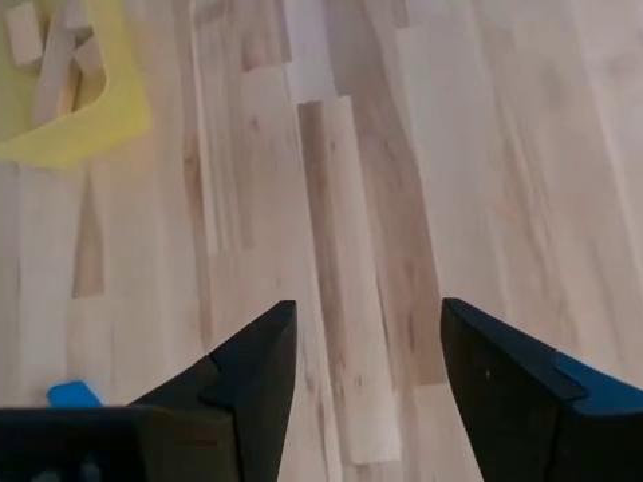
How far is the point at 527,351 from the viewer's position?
75mm

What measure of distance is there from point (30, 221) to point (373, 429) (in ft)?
1.129

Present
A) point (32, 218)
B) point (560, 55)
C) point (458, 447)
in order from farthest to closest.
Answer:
point (32, 218), point (560, 55), point (458, 447)

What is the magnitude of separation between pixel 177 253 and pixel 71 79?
0.624 ft

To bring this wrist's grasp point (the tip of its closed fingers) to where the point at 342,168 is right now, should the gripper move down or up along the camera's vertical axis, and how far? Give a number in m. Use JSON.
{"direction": "up", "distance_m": 0.077}

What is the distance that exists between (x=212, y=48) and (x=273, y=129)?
9.8cm

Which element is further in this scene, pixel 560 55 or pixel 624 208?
pixel 560 55

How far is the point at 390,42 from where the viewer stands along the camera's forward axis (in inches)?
13.97

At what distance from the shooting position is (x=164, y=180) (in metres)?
0.374

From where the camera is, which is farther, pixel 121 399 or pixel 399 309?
pixel 121 399

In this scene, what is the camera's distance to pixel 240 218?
14.01 inches

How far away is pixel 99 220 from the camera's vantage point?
0.380 metres

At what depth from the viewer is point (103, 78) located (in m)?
0.377

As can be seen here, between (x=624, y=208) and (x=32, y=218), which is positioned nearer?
(x=624, y=208)

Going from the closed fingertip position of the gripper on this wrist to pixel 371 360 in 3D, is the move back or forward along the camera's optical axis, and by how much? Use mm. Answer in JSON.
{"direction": "forward", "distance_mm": 211}

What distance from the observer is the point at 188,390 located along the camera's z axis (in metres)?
0.064

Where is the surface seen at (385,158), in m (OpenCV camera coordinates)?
(0.050, -0.064, 0.341)

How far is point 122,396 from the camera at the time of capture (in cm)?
35.1

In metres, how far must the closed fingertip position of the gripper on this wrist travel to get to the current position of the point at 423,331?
0.221

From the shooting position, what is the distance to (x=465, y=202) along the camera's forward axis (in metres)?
0.324

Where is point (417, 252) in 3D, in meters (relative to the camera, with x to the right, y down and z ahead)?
(0.072, 0.009, 0.326)

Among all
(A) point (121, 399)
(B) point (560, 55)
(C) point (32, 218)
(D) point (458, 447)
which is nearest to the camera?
(D) point (458, 447)

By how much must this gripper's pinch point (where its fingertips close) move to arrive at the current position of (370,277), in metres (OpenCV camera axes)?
(0.024, 0.009, 0.220)

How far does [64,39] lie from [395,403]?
418 mm

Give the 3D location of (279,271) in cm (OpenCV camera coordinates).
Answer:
(-3.3, 2.4, 34.3)

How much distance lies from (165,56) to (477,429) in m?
0.407

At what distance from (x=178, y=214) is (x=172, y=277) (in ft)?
0.172
